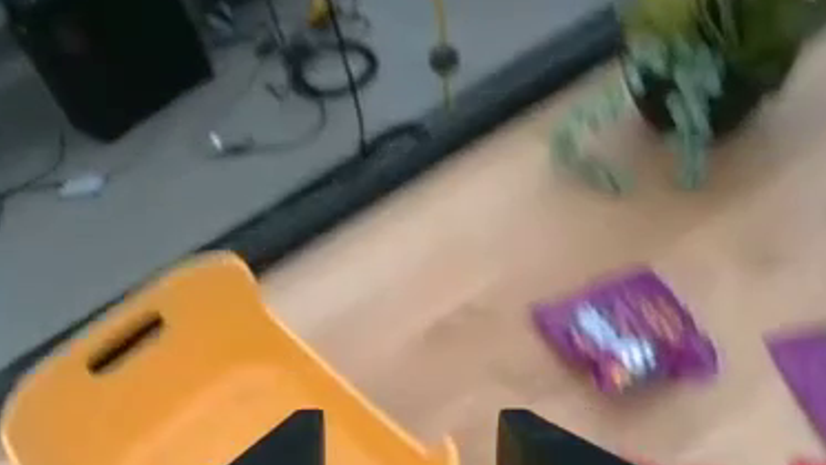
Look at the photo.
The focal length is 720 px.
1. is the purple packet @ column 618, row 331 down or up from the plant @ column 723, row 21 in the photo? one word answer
down
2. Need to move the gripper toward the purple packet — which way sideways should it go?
right
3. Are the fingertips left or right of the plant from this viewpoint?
left
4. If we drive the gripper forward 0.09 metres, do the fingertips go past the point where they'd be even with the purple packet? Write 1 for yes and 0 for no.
0
